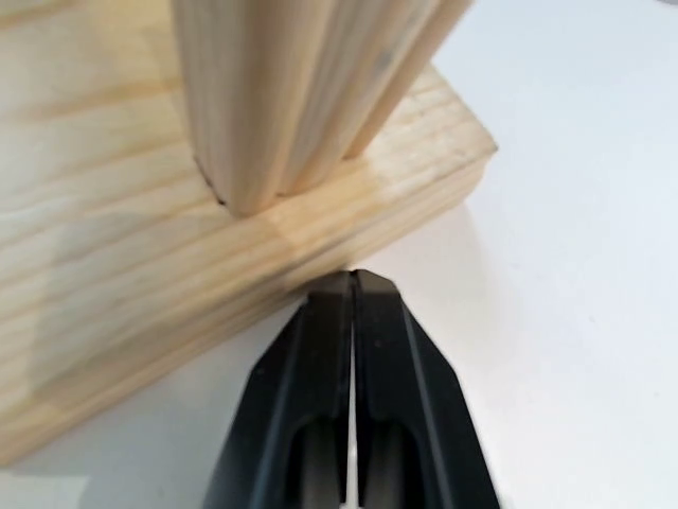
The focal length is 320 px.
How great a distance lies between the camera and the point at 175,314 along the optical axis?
66 mm

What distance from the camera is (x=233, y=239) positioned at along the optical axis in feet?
0.239

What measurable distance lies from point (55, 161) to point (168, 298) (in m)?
0.041

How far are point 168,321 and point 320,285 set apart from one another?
0.117 feet

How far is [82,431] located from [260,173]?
7.3 centimetres

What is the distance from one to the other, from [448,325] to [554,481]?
4.6 centimetres

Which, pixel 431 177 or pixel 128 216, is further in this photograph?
pixel 431 177

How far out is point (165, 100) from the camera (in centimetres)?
8.0

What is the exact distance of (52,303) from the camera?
0.063 meters

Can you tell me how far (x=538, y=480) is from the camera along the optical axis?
0.081 metres

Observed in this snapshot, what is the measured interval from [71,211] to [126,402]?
0.149ft

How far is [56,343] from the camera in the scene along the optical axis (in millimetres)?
61

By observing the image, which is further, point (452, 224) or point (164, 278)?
point (452, 224)

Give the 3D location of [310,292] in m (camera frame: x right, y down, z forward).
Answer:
(-0.008, 0.006, 0.082)

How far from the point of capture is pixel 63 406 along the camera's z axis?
0.066 meters

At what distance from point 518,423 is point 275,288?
0.237ft

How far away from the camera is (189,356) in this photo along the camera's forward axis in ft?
0.263

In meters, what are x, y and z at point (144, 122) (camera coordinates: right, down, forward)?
(-0.048, -0.035, 0.078)

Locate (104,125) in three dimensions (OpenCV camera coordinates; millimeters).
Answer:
(-57, -34, 76)

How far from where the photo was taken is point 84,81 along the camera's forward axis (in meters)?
0.078

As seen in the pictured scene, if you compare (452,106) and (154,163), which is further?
(452,106)
